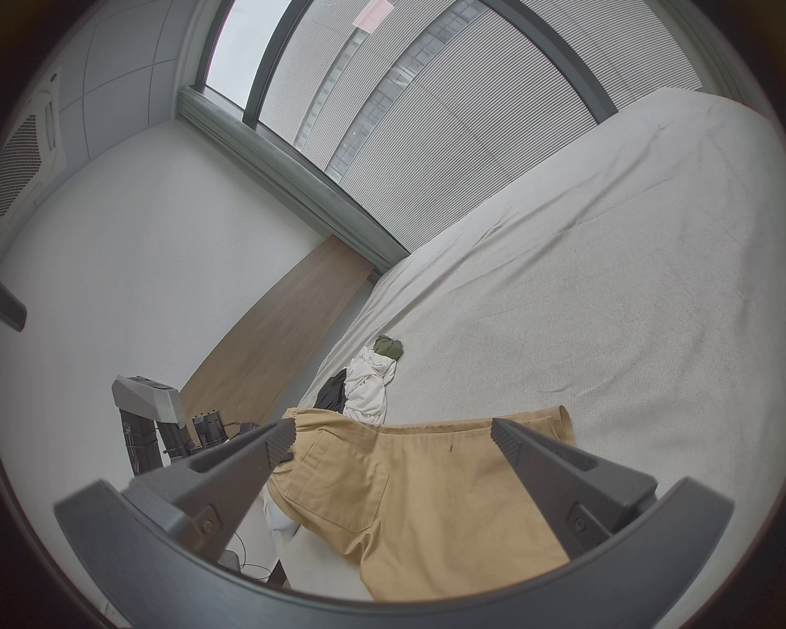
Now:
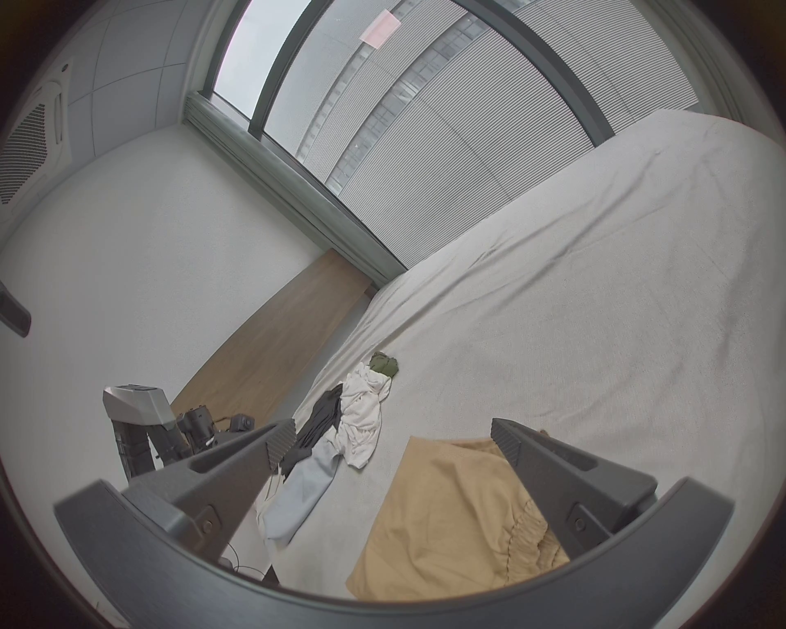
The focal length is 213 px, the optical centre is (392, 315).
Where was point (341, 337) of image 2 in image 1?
[345, 324]
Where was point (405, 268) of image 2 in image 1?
[408, 252]
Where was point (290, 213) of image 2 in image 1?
[288, 202]
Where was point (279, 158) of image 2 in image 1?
[277, 147]
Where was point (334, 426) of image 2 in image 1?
[339, 412]
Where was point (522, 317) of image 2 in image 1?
[532, 290]
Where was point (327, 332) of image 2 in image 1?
[330, 319]
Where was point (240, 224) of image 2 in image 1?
[239, 214]
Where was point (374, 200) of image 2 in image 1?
[374, 183]
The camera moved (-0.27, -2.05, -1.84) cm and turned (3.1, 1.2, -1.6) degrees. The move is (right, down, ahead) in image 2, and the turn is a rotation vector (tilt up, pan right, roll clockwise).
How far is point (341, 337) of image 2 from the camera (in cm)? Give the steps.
Match in image 1: (345, 324)
Lens distortion: small
Corrected for the turn = (345, 324) rotated by (-3.1, -1.2, 1.6) degrees = (340, 334)
Parallax in y = 334 - 337 = -3 px, too small to triangulate
Depth ≈ 123.2 cm
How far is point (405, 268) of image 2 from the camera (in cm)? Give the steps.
Match in image 1: (408, 252)
Lens distortion: small
Corrected for the turn = (408, 252) rotated by (-3.1, -1.2, 1.6) degrees = (405, 265)
Parallax in y = 265 - 268 = -3 px, too small to triangulate
Depth ≈ 141.4 cm
